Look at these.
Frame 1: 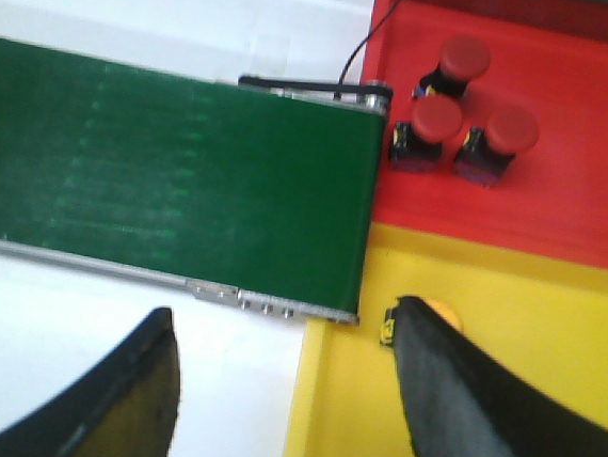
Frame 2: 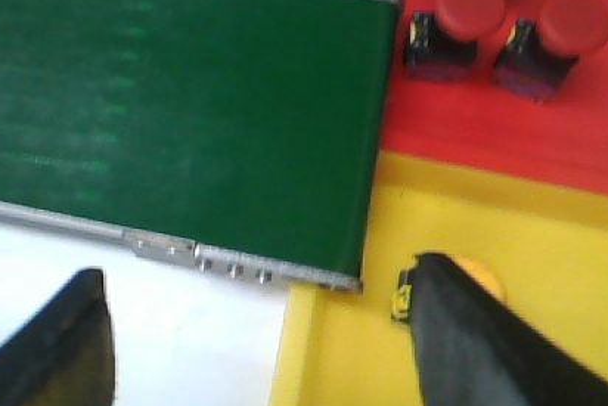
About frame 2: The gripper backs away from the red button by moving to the left.
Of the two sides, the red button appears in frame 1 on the right.
